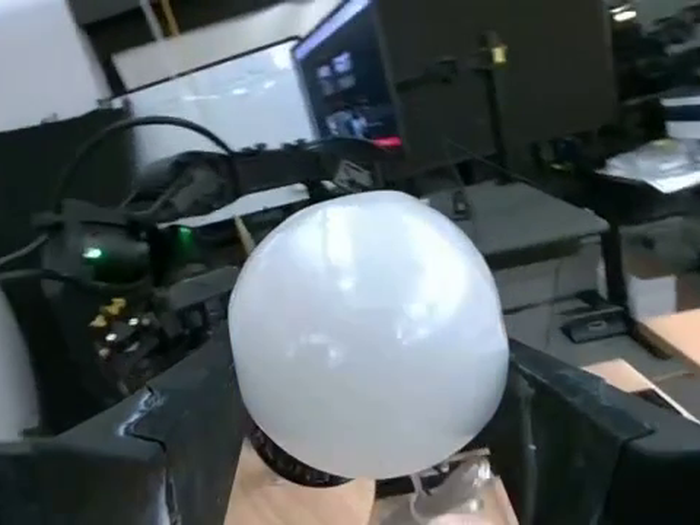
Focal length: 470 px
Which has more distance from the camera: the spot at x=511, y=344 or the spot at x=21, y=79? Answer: spot at x=21, y=79
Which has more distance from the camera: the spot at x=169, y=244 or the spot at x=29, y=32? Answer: spot at x=29, y=32
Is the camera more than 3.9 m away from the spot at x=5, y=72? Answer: no
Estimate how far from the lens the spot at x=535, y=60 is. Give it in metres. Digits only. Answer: 2.39
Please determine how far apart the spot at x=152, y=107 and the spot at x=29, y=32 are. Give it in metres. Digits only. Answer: 0.83
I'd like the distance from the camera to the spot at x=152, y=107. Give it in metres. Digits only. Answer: 2.72
